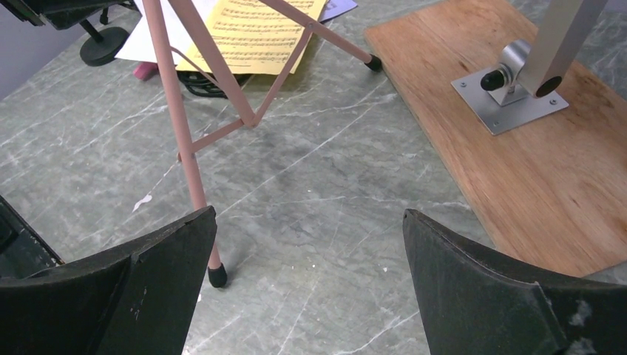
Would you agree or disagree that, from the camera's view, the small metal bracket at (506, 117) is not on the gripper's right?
disagree

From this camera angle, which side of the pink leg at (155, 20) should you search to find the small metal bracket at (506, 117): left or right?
right

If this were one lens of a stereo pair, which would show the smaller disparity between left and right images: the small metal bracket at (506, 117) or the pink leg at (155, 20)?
the small metal bracket

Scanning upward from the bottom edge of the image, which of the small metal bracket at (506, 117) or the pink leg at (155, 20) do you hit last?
the pink leg

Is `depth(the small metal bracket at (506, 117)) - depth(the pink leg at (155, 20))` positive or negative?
positive

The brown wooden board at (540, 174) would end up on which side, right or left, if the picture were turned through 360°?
right

